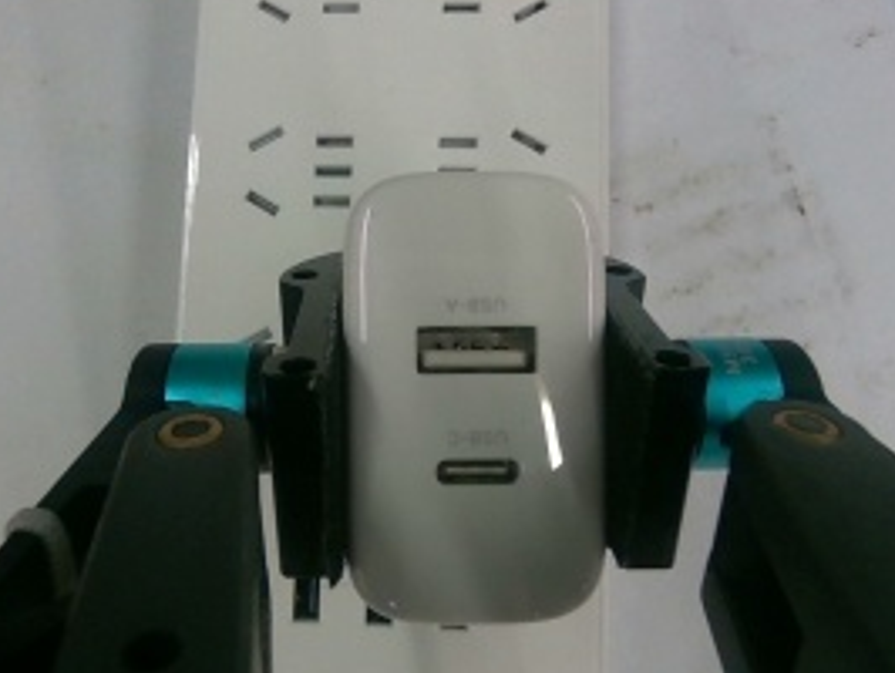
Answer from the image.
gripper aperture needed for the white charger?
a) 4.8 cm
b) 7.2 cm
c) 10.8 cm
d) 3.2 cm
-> d) 3.2 cm
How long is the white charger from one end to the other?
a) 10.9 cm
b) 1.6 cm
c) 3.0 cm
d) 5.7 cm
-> d) 5.7 cm
